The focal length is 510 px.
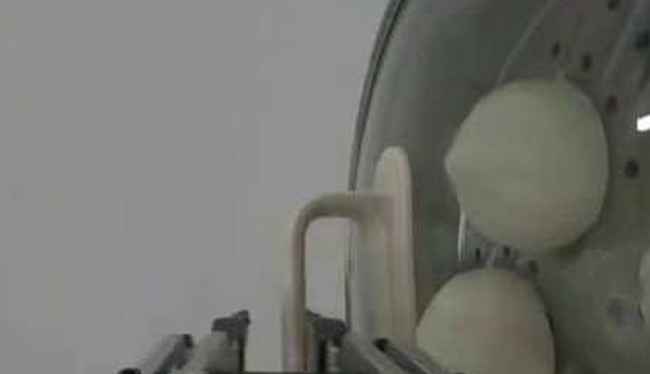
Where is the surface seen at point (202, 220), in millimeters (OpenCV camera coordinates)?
(-121, 33, 485)

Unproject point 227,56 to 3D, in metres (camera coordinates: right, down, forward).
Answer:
(-0.102, -0.134, 0.515)

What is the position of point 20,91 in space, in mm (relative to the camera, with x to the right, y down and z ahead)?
(-310, -98, 483)

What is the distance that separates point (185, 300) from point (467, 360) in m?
0.30

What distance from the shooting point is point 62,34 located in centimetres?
50.0

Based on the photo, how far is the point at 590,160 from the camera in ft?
0.70

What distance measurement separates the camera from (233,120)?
506mm

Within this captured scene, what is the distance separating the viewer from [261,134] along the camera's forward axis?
50.8cm

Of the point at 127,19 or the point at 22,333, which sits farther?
the point at 127,19

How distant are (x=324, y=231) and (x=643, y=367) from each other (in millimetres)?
324

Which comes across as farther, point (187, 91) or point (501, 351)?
point (187, 91)

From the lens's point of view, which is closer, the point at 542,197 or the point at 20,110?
the point at 542,197

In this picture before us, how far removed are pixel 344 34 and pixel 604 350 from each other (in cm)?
40.5

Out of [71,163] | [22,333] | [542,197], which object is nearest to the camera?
[542,197]

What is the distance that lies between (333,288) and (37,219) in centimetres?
29.6

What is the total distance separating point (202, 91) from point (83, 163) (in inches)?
5.47

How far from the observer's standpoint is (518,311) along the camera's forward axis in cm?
24.6

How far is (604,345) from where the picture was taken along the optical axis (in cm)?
22.3

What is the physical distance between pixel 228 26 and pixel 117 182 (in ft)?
0.64

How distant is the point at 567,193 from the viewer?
213mm

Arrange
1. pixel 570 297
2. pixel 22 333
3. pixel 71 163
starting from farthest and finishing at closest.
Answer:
pixel 71 163, pixel 22 333, pixel 570 297

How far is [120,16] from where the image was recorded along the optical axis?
50.7 cm

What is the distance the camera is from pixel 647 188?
0.21 meters
